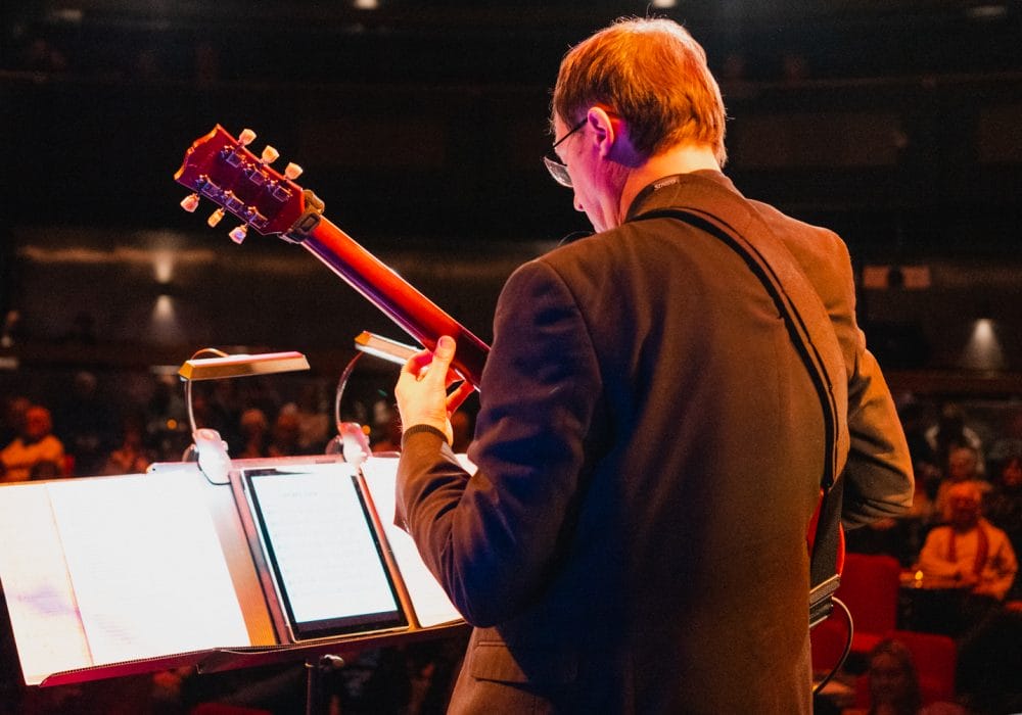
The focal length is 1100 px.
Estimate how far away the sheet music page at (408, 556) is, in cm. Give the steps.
Endpoints: (374, 457), (441, 624)
Physical size ≈ 33.0 cm
Apparent size = sqrt((441 - 374)^2 + (624 - 457)^2) = 180 px
Depth = focal length * physical size / apparent size = 1100 * 33.0 / 180 = 201.7 cm
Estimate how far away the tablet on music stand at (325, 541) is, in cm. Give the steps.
Endpoints: (295, 466), (352, 634)
Physical size ≈ 30.8 cm
Apparent size = sqrt((352 - 295)^2 + (634 - 466)^2) = 177 px
Depth = focal length * physical size / apparent size = 1100 * 30.8 / 177 = 191.4 cm
